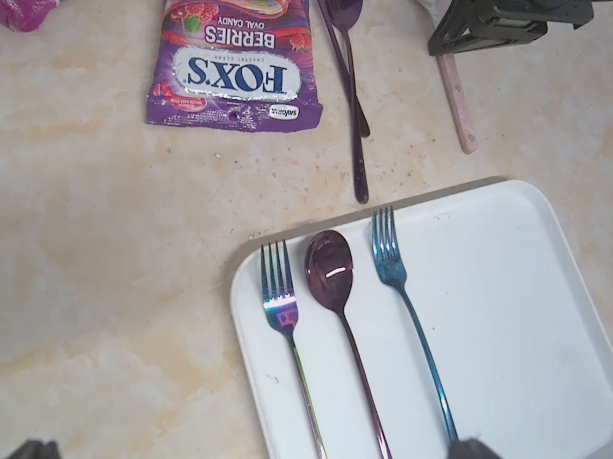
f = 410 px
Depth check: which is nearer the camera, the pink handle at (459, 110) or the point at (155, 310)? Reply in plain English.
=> Of the pink handle at (459, 110) and the point at (155, 310), the camera is closer to the point at (155, 310).
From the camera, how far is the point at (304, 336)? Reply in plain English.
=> The camera depth at the point at (304, 336) is 29.3 centimetres.
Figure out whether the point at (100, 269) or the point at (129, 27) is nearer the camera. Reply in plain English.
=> Looking at the point at (129, 27) and the point at (100, 269), the camera sits closer to the point at (100, 269).
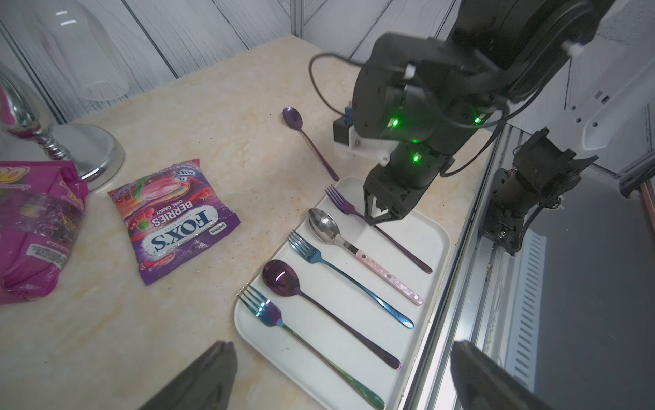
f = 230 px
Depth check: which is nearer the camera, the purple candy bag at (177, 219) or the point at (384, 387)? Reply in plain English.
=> Of the purple candy bag at (177, 219) and the point at (384, 387), the camera is closer to the point at (384, 387).
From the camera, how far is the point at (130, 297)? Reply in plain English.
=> The camera depth at the point at (130, 297) is 27.2 centimetres.
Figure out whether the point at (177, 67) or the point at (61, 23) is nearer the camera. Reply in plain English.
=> Looking at the point at (61, 23) and the point at (177, 67), the camera sits closer to the point at (61, 23).
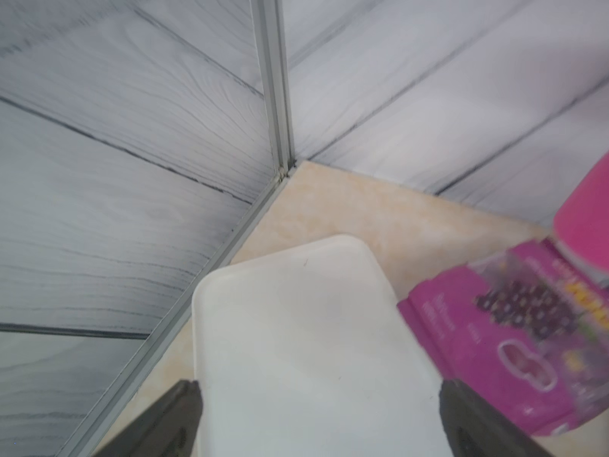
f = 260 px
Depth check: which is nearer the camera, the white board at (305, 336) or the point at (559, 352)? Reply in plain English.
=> Of the white board at (305, 336) and the point at (559, 352), the camera is closer to the point at (559, 352).
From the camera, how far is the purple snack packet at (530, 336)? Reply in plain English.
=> The camera depth at the purple snack packet at (530, 336) is 19.0 centimetres.
